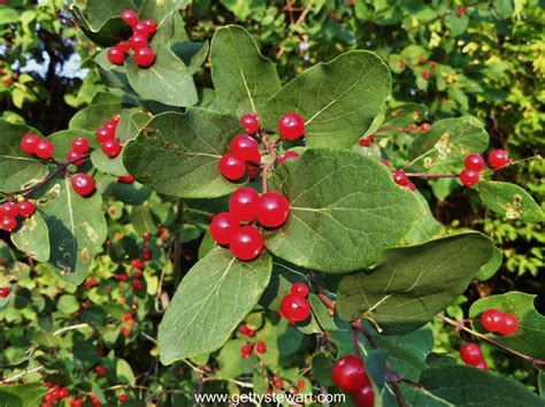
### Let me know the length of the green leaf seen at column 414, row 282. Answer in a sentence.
The estimate for the length of the green leaf seen at column 414, row 282 is 35 mm.

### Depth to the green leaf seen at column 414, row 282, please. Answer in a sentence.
In this image, the depth of the green leaf seen at column 414, row 282 is roughly 122 mm.

